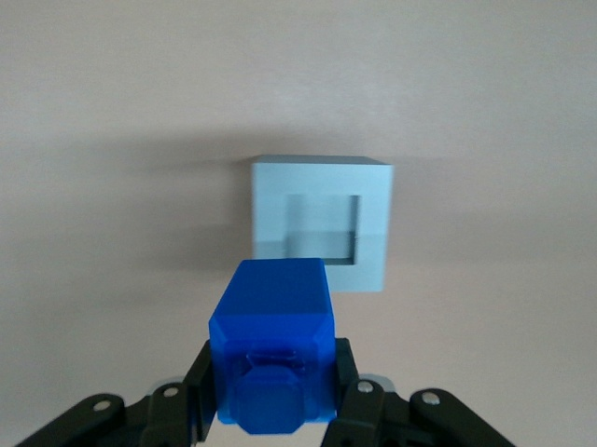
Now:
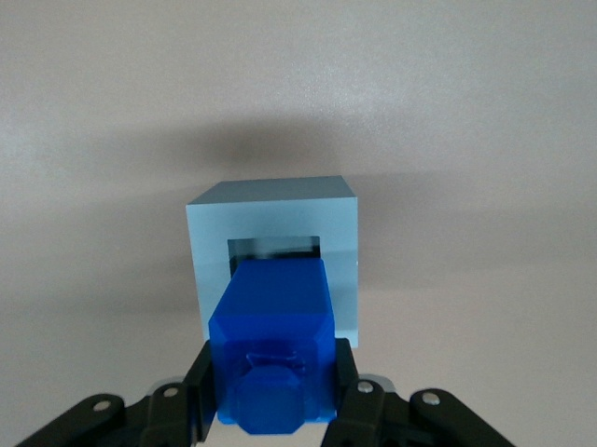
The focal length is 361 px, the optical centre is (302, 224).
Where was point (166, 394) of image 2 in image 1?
on the gripper
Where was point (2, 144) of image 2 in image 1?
[69, 109]
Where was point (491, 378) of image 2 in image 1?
[476, 339]
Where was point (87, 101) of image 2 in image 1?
[150, 76]
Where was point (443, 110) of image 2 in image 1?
[451, 107]
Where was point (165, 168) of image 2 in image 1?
[214, 140]
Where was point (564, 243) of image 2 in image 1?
[541, 225]
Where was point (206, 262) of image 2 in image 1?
[264, 213]
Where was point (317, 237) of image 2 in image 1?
[354, 199]
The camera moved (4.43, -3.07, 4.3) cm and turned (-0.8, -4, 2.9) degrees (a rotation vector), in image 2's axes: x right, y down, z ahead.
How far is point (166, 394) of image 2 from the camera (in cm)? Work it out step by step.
Match in image 1: it moves with the camera, so can't triangulate
Estimated depth ≈ 10.5 cm
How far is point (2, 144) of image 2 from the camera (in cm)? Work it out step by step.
Match in image 1: (69, 109)
Lens distortion: small
Corrected for the turn = (69, 109) rotated by (0.8, 4, -2.9) degrees = (97, 119)
Disparity in x = 97 − 2 = 95 px
Pixels from centre = 97 − 302 = -205 px
Depth = (focal length × move right − pixels from centre × move ahead) / disparity = (361 × 4.43 − (-205) × 4.3) / 95 = (1599.23 − (-881.5)) / 95 = 2480.73 / 95 = 26.1 cm
